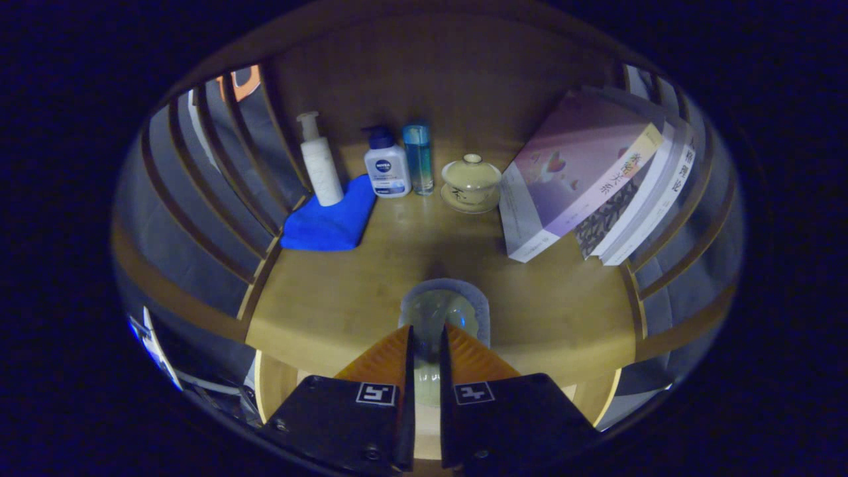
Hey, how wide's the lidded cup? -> 75 millimeters
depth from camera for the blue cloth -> 280 millimeters
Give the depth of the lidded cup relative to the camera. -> 262 millimeters
